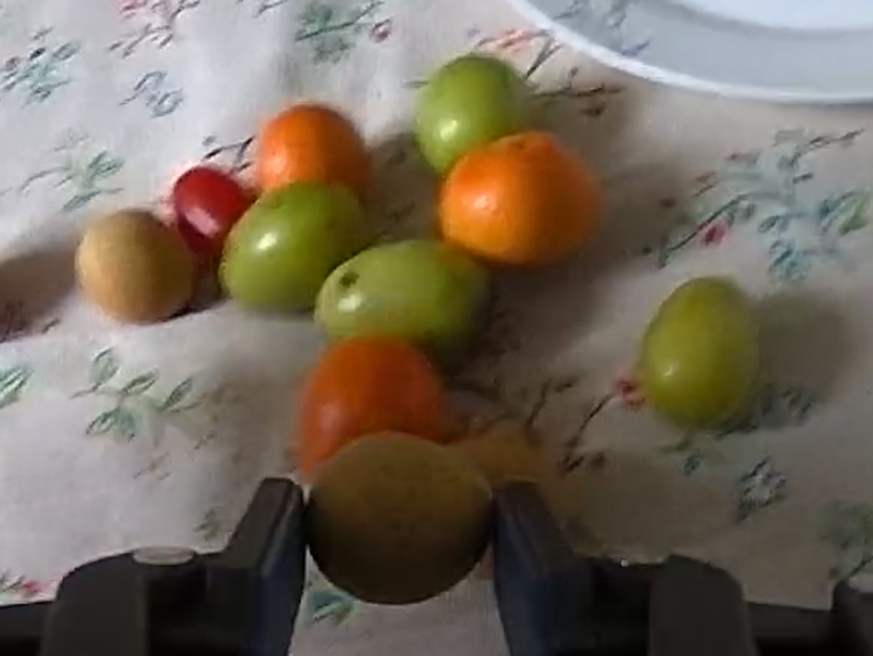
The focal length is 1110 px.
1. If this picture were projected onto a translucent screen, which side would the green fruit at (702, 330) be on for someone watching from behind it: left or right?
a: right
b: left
b: left
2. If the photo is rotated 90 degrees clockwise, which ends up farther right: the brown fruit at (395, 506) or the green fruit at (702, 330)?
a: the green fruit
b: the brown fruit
a: the green fruit
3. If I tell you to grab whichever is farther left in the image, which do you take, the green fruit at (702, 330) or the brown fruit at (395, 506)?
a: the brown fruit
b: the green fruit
a: the brown fruit
